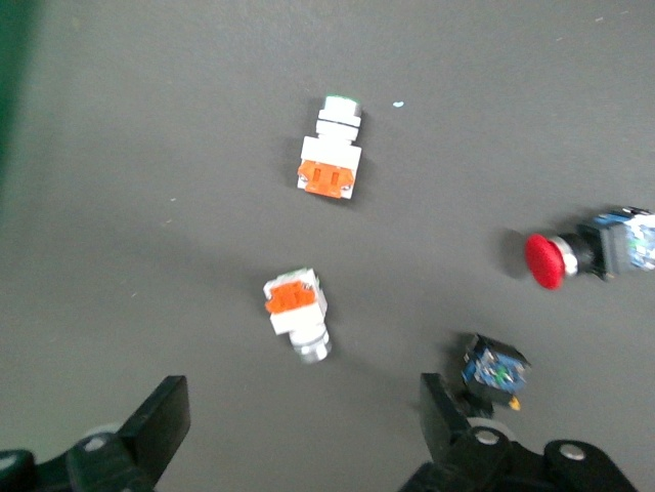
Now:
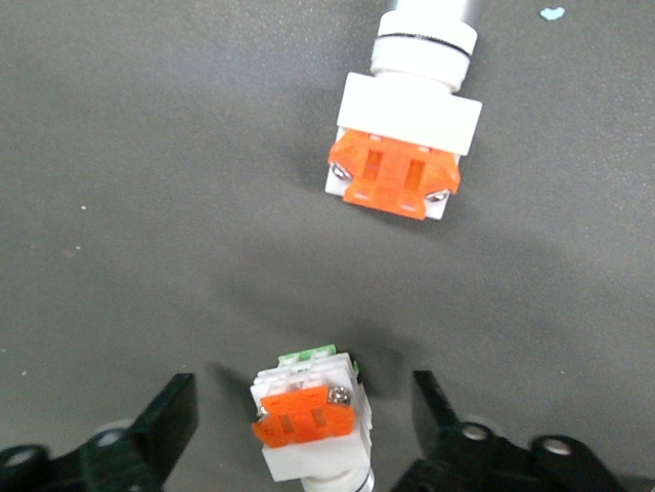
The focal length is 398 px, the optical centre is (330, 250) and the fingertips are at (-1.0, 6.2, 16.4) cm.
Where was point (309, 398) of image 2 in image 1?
[292, 287]
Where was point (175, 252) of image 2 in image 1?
[222, 221]
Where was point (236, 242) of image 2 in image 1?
[255, 215]
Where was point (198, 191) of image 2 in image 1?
[234, 189]
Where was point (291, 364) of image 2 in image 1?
[283, 276]
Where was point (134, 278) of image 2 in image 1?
[200, 236]
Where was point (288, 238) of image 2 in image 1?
[280, 211]
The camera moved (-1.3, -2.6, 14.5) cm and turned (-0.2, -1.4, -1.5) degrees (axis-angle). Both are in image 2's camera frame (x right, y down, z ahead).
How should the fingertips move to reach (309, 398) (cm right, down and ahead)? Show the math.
In image 1: (292, 287)
Lens distortion: small
With the camera's turn undone = (292, 287) rotated by (0.2, 1.4, 1.5) degrees = (301, 285)
Disparity in y = 285 - 398 = -113 px
Pixels from centre = 285 - 250 = 35 px
Depth = (focal length * move down - pixels from centre * move ahead) / disparity = (398 * (-2.6) - 35 * 14.5) / (-113) = (-1034.8 - 507.5) / (-113) = -1542.3 / (-113) = 13.6 cm
Right of the camera = (x - centre x) * depth / focal length = (309 - 330) * 13.6 / 398 = -0.7 cm
Down from the camera = (y - centre y) * depth / focal length = (398 - 250) * 13.6 / 398 = 5.1 cm
From the fingertips = (right, down, depth) - fingertips = (-0.7, 5.1, 13.6) - (-1.0, 6.2, 16.4) = (0.3, -1.1, -2.8) cm
Would closing now pinch that exact spot? maybe
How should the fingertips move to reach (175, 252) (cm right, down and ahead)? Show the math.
In image 1: (222, 221)
Lens distortion: small
With the camera's turn undone = (222, 221) rotated by (0.2, 1.4, 1.5) degrees = (233, 217)
Disparity in x = 233 - 175 = 58 px
Pixels from centre = 233 - 330 = -97 px
Depth = (focal length * move right - pixels from centre * move ahead) / disparity = (398 * (-1.3) - (-97) * 14.5) / 58 = (-517.4 - (-1406.5)) / 58 = 889.1 / 58 = 15.3 cm
Right of the camera = (x - centre x) * depth / focal length = (175 - 330) * 15.3 / 398 = -6.0 cm
Down from the camera = (y - centre y) * depth / focal length = (252 - 250) * 15.3 / 398 = 0.1 cm
From the fingertips = (right, down, depth) - fingertips = (-6.0, 0.1, 15.3) - (-1.0, 6.2, 16.4) = (-5.0, -6.1, -1.1) cm
Would closing now pinch that exact spot? no
